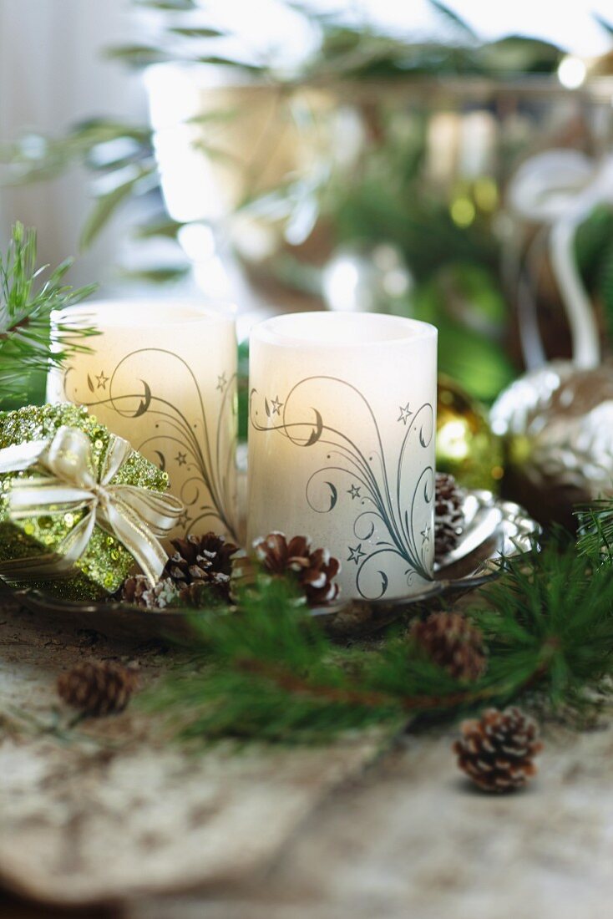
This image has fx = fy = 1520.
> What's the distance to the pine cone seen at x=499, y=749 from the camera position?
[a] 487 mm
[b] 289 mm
a
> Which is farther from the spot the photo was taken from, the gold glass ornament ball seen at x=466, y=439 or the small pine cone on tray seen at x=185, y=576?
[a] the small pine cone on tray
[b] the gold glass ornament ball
b
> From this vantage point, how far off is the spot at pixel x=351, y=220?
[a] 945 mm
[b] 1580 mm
a
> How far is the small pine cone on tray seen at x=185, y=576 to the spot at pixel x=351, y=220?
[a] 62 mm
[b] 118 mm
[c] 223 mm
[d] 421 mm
d
